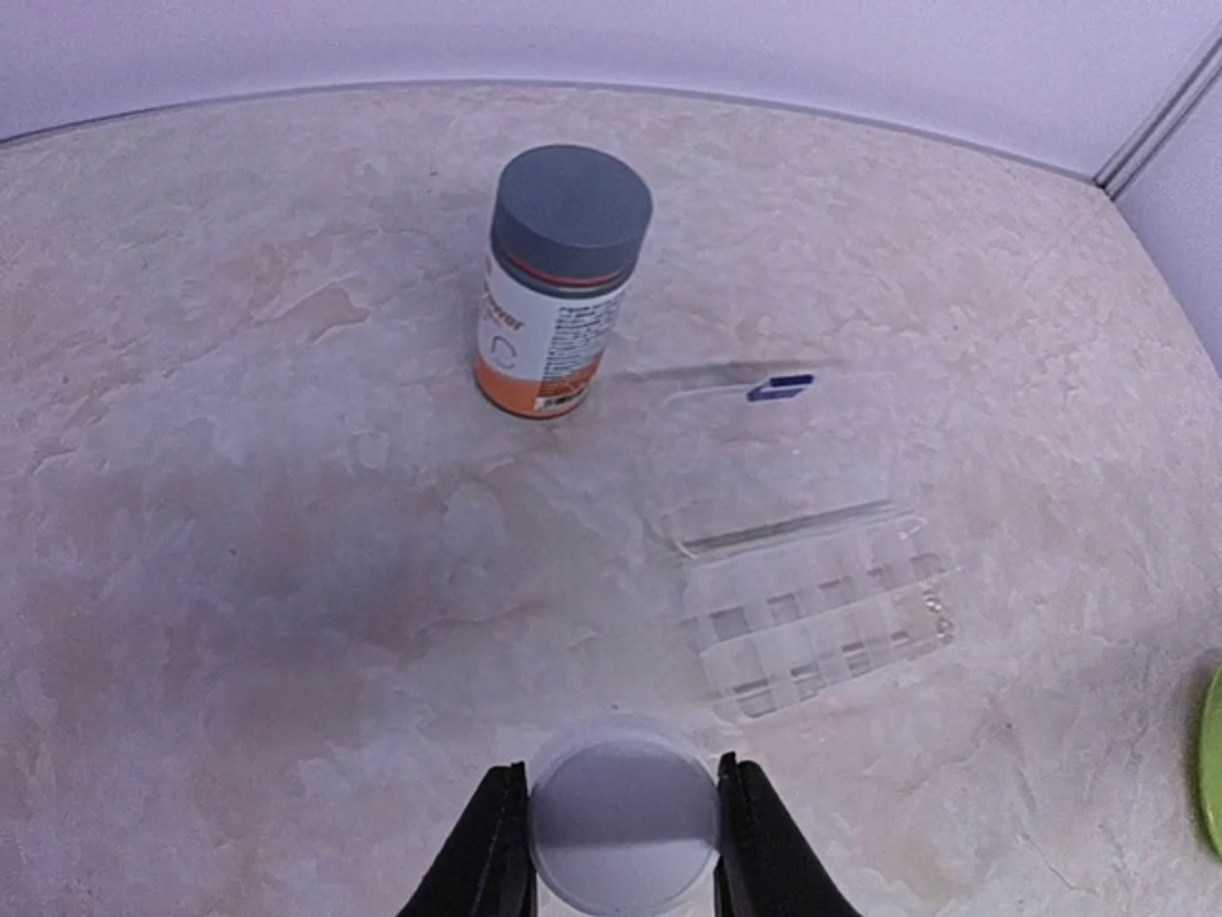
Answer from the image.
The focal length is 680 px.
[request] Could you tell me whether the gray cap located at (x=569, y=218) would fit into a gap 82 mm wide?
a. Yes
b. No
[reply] a
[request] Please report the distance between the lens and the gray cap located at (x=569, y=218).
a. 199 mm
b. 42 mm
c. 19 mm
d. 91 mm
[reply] a
